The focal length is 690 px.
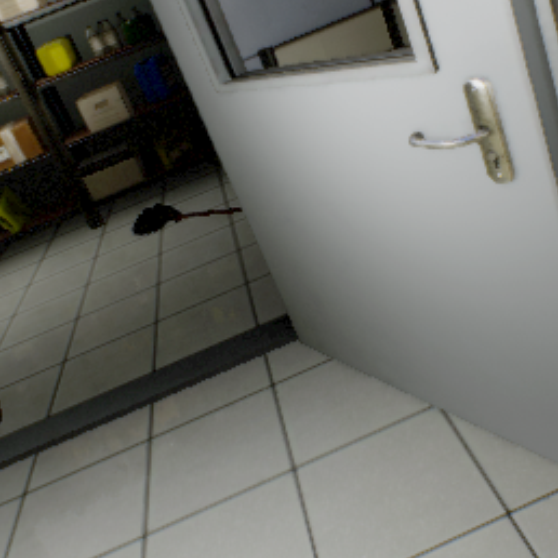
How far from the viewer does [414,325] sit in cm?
201

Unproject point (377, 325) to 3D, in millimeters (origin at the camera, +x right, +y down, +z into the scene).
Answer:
(318, 137, 2195)

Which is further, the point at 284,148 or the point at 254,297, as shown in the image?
the point at 254,297

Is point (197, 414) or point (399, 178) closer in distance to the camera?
point (399, 178)

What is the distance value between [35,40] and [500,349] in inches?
208

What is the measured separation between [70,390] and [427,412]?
182 cm

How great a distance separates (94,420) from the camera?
2.94 meters

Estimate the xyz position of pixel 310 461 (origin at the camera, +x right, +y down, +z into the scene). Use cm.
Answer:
(11, 56, 224)

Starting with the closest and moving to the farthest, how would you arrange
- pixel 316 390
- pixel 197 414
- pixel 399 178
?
1. pixel 399 178
2. pixel 316 390
3. pixel 197 414

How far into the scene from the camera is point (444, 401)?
211 centimetres

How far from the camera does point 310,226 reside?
7.20 feet

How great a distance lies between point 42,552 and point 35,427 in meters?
0.79

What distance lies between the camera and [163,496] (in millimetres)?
2388

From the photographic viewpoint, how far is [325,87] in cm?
171

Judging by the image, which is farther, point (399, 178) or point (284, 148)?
point (284, 148)

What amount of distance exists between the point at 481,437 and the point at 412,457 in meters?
0.21

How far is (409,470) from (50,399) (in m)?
1.92

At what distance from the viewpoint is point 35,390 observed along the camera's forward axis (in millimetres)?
3475

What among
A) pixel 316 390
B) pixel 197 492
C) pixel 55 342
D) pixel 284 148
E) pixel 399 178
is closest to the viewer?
pixel 399 178

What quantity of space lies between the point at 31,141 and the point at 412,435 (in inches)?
169

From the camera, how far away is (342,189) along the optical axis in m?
1.92

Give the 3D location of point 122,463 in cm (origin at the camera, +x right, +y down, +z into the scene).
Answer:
(-56, 66, 264)

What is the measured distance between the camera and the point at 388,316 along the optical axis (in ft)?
6.91
